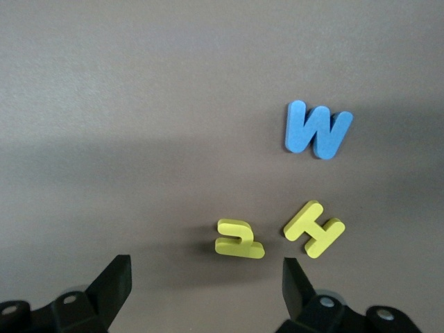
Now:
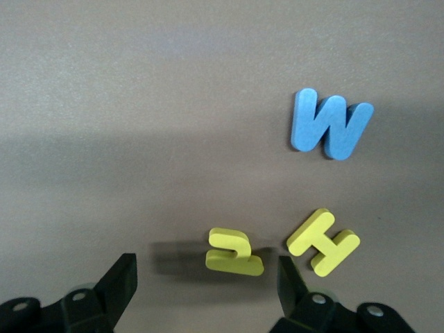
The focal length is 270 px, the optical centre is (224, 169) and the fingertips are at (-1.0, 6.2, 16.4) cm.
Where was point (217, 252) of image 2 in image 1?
[224, 239]
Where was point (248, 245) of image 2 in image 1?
[251, 233]
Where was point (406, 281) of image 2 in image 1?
[386, 260]
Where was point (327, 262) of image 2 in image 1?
[317, 246]
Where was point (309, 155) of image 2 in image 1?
[300, 155]
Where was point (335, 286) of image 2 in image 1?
[325, 267]
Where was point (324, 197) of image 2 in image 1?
[314, 190]
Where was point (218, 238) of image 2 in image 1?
[225, 227]
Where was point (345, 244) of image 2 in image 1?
[332, 230]
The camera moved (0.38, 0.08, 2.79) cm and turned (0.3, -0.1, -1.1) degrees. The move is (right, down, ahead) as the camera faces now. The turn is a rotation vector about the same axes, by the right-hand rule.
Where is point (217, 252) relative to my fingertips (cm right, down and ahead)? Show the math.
Same point in image 1: (224, 239)
Lens distortion: small
Corrected for the turn = (224, 239) rotated by (-0.3, 0.1, 1.1) degrees = (223, 241)
Shift in y = 241 − 252 = -11 px
Pixels from centre = 241 − 169 = 72 px
Depth = (focal length × move down − pixels from centre × move ahead) ÷ shift = (270 × 0.08 − 72 × 2.79) ÷ (-11) = (21.6 − 200.88) ÷ (-11) = -179.28 ÷ (-11) = 16.3 cm
Right of the camera = (x − centre x) × depth ÷ focal length = (217 − 224) × 16.3 ÷ 270 = -0.4 cm
Down from the camera = (y − centre y) × depth ÷ focal length = (252 − 169) × 16.3 ÷ 270 = 5.0 cm
From the fingertips = (right, down, depth) − fingertips = (-0.4, 5.0, 16.3) − (-1.0, 6.2, 16.4) = (0.6, -1.2, -0.1) cm
Between the fingers? maybe
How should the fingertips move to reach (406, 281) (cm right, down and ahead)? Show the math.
Same point in image 1: (386, 260)
Lens distortion: small
Corrected for the turn = (386, 260) rotated by (-0.3, 0.1, 1.1) degrees = (385, 265)
Shift in x = 385 − 406 = -21 px
Pixels from centre = 385 − 224 = 161 px
Depth = (focal length × move right − pixels from centre × move ahead) ÷ shift = (270 × 0.38 − 161 × 2.79) ÷ (-21) = (102.6 − 449.19) ÷ (-21) = -346.59 ÷ (-21) = 16.5 cm
Right of the camera ≈ 11.3 cm
Down from the camera ≈ 6.9 cm
From the fingertips = (right, down, depth) − fingertips = (11.3, 6.9, 16.5) − (-1.0, 6.2, 16.4) = (12.3, 0.7, 0.1) cm
Between the fingers? no
